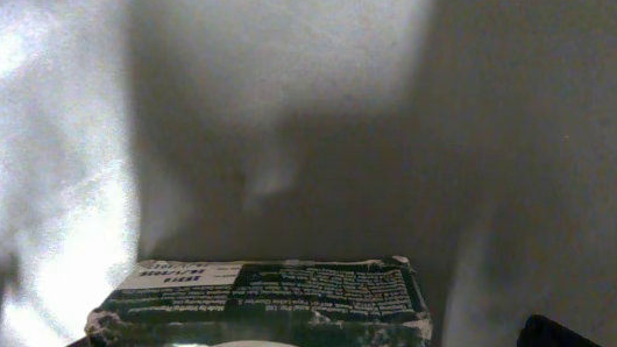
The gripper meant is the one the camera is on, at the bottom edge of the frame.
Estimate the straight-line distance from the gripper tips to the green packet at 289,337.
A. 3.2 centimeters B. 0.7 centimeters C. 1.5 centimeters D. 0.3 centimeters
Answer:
A
